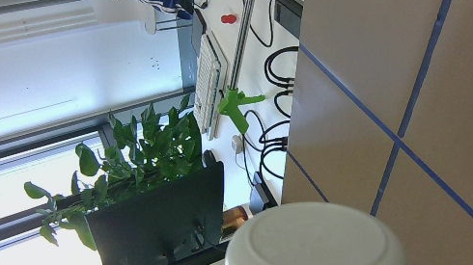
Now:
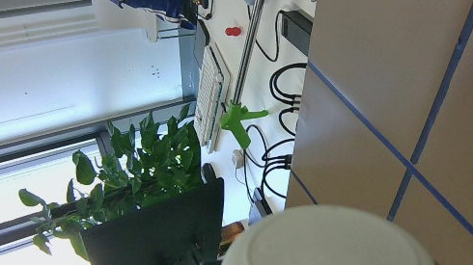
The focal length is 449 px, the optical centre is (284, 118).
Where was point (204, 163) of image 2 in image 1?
[204, 150]
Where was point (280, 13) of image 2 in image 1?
out of view
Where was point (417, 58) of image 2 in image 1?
[400, 36]
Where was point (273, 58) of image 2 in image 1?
[268, 43]
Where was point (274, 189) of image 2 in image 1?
[272, 170]
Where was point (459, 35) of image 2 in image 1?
[438, 12]
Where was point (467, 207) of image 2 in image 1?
[450, 175]
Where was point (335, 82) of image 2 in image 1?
[326, 63]
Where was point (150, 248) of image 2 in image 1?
[154, 231]
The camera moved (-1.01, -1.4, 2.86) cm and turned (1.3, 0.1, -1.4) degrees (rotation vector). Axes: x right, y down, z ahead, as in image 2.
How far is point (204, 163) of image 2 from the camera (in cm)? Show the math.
Same point in image 1: (204, 150)
Lens distortion: small
Without the rotation = (204, 150) rotated by (-1.3, -0.1, 1.4) degrees = (202, 158)
Shift in y = 158 − 163 = -5 px, too small to triangulate
Depth ≈ 171.1 cm
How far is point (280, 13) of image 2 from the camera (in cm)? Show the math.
Same point in image 1: out of view, so can't triangulate
Depth ≈ 85.6 cm
